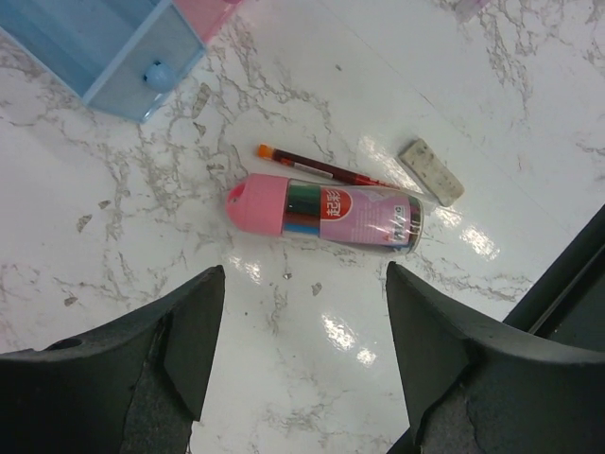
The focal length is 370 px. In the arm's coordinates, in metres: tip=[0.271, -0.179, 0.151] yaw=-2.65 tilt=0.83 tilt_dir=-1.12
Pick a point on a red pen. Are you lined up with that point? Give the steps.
Red pen: at (290, 160)
Spot straight below the gripper: (299, 242)
Offset right in the picture ≈ -0.006 m
Offset up in the picture ≈ 0.062 m
Picture right, in the arm's axes = (cos(yaw), sin(yaw)) = (cos(-2.65), sin(-2.65)) = (-0.882, -0.472)
Picture up, in the arm's axes = (-sin(yaw), cos(yaw)) = (0.472, -0.882)
Move = offset right × picture right + offset up × picture up = -0.006 × (-0.882, -0.472) + 0.062 × (0.472, -0.882) = (0.035, -0.052) m
Goal = tip + move = (0.271, -0.179) + (0.035, -0.052) = (0.306, -0.231) m
Distance to move = √(0.035² + (-0.052)²) = 0.063 m
Lined up (within 0.02 m)? 0.063 ≥ 0.02, so no
